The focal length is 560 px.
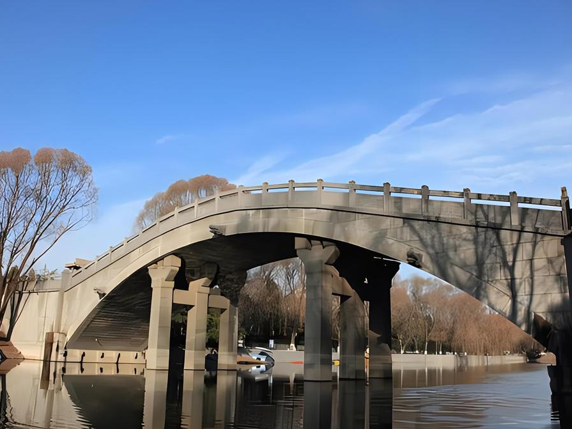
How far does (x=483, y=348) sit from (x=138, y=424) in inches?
2201

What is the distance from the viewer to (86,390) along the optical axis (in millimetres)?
17588

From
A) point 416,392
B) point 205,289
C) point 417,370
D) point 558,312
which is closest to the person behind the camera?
point 558,312

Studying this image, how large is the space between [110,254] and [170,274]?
514 centimetres

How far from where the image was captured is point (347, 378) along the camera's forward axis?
2635 centimetres

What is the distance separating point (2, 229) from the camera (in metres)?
38.2

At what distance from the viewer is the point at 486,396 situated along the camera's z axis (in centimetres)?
1878

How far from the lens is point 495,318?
61.9 m

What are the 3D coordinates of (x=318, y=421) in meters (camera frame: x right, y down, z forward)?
(0.68, 4.33, 11.69)

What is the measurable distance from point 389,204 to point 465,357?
143 ft

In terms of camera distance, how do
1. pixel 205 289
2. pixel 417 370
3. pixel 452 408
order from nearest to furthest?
pixel 452 408 < pixel 205 289 < pixel 417 370

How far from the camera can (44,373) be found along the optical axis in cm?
2554

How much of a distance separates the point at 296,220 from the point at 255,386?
23.5 ft

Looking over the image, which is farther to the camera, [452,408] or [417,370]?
[417,370]

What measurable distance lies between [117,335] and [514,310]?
28.8 meters

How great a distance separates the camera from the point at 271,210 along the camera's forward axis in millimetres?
25525

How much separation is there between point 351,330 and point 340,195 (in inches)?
284

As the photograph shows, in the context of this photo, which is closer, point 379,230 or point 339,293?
point 379,230

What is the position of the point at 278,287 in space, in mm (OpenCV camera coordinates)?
(-679, 7042, 54289)

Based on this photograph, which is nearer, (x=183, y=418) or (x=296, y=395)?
(x=183, y=418)

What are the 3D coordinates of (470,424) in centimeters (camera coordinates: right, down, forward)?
(370, 423, 1128)

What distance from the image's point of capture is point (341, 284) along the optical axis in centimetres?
2645

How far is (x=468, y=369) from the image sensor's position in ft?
175
